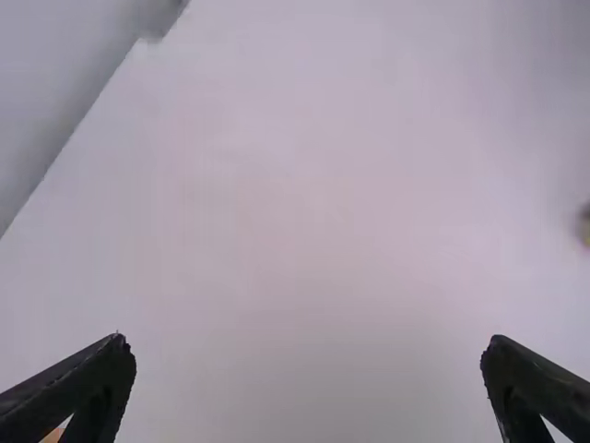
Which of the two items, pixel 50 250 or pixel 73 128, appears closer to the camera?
pixel 50 250

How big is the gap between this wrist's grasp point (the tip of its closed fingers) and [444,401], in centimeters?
16.0

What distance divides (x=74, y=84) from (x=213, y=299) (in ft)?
0.892

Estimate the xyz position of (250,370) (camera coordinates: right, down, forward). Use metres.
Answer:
(-0.037, 0.101, 0.249)

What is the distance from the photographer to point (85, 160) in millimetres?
341

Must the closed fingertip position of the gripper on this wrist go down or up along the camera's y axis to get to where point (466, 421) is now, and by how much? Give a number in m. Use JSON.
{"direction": "down", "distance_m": 0.079}

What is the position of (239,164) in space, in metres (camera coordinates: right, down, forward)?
(-0.051, -0.048, 0.290)

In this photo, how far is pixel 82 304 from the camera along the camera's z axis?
30.3 centimetres

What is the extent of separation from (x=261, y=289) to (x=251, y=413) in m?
0.084

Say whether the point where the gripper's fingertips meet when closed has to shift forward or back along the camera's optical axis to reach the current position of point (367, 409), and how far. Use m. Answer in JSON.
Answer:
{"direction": "forward", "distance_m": 0.128}

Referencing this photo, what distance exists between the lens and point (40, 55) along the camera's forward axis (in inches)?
12.79

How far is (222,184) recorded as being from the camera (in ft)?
0.951

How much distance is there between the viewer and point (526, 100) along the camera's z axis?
237 millimetres

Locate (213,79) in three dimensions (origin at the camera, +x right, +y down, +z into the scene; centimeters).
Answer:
(-7.9, -12.9, 31.8)

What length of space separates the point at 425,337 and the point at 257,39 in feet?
0.903

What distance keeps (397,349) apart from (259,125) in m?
0.196

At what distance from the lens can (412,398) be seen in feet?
0.713

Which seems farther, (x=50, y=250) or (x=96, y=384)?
(x=50, y=250)

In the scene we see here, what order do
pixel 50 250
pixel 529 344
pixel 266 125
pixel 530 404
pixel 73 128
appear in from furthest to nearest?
1. pixel 73 128
2. pixel 50 250
3. pixel 266 125
4. pixel 529 344
5. pixel 530 404

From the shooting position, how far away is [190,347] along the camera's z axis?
10.46 inches

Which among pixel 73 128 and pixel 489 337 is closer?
pixel 489 337

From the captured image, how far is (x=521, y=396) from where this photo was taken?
7.9cm

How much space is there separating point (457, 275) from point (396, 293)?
0.129 feet

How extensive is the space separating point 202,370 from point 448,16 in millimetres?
319

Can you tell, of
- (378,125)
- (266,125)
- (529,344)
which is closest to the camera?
(529,344)

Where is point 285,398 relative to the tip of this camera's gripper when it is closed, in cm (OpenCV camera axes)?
(-1.2, 8.1, 14.3)

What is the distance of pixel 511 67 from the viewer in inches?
9.64
